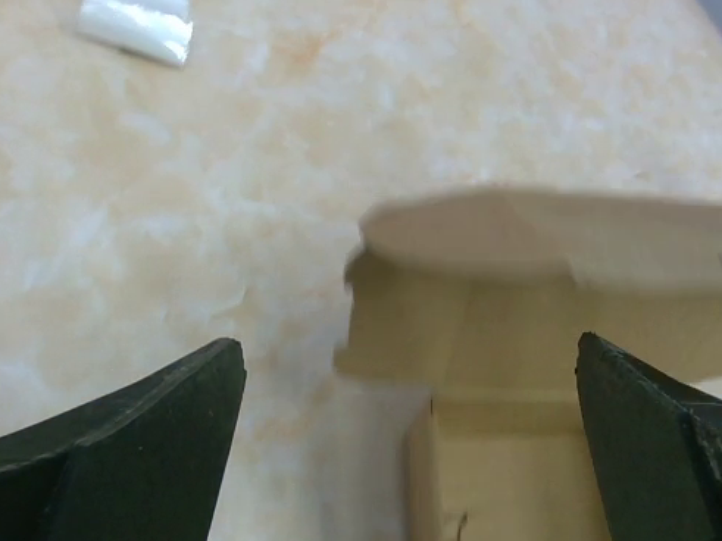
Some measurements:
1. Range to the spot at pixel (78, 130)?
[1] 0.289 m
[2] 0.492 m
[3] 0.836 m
1
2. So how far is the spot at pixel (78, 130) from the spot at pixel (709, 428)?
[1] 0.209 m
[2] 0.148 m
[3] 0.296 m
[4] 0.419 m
3
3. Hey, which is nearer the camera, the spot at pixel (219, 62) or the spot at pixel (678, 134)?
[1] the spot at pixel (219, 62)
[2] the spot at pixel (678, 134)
1
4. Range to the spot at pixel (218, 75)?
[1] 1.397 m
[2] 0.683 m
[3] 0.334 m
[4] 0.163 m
3
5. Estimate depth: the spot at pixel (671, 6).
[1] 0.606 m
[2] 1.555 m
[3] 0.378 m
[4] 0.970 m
1
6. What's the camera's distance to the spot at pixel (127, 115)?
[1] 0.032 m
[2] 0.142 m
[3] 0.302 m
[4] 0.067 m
3
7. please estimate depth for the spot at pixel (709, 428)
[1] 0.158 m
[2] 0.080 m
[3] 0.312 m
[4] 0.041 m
2
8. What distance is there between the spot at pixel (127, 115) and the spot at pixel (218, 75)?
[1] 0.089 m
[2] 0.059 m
2
